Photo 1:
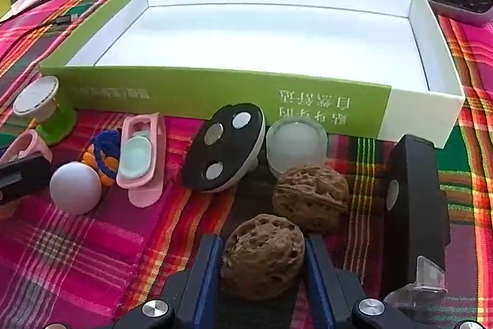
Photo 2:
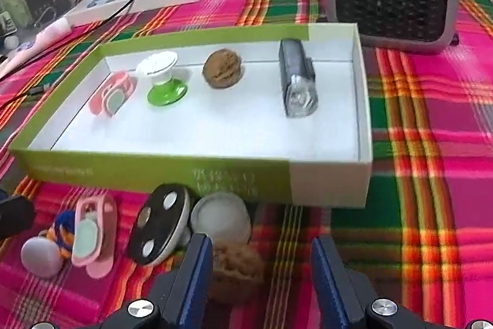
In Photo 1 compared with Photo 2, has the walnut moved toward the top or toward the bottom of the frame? Toward the bottom
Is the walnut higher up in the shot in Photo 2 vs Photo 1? Yes
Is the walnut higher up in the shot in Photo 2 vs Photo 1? Yes
